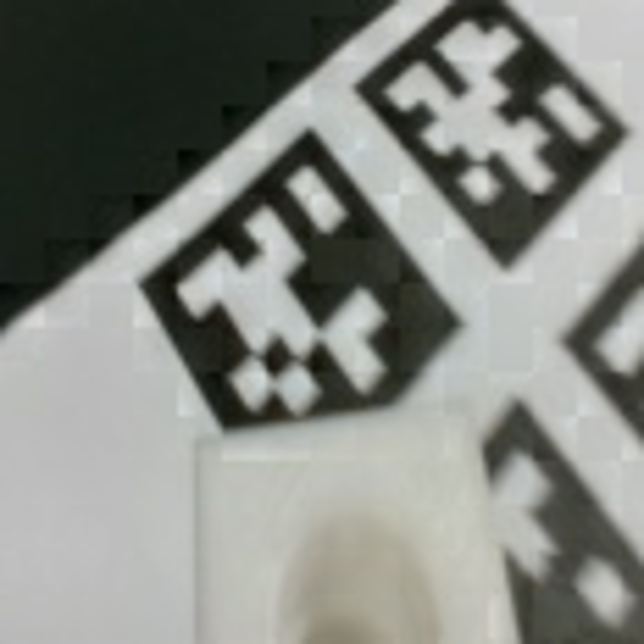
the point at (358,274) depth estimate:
0.184m
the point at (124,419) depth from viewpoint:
0.165m
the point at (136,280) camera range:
0.180m
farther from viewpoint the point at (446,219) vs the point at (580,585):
the point at (446,219)
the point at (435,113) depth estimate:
0.208m
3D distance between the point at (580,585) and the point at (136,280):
0.093m
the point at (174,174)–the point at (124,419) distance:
0.041m
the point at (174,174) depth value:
0.194m
